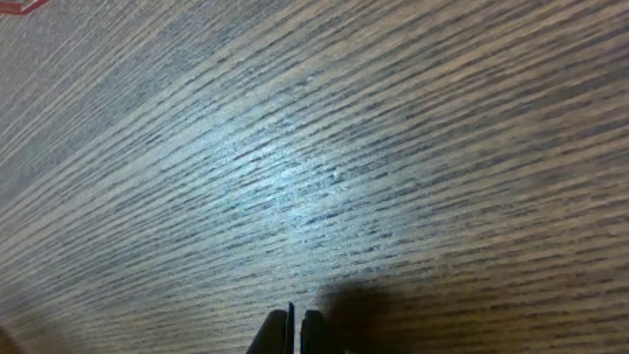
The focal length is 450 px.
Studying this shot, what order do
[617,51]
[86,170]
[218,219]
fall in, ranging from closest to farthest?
[617,51]
[218,219]
[86,170]

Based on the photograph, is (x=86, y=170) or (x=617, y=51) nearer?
(x=617, y=51)

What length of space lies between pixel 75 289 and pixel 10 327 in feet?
0.203

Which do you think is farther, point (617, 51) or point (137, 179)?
point (137, 179)

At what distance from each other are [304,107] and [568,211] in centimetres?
5.2

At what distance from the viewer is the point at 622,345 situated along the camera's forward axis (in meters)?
0.072

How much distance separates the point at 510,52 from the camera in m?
0.073

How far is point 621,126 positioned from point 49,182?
16.1cm

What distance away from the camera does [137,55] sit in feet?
0.386

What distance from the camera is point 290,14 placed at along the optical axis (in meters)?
0.092

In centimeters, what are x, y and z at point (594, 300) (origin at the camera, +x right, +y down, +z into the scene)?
(4.5, 2.0, 7.3)

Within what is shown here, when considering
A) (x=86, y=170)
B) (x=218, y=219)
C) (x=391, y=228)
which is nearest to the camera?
(x=391, y=228)

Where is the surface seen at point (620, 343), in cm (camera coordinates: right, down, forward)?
(4.8, 2.6, 7.2)

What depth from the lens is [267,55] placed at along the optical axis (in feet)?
0.317

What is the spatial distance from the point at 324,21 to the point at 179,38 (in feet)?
0.135

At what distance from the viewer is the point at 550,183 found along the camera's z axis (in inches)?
2.89

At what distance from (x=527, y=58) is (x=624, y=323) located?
0.146 feet

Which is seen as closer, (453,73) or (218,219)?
(453,73)

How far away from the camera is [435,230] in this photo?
0.276 ft

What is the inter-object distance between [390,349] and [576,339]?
0.034 m

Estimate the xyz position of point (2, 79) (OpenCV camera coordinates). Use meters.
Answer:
(-0.115, -0.036, 0.156)

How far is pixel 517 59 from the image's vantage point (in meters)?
0.073

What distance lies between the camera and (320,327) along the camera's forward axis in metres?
0.083
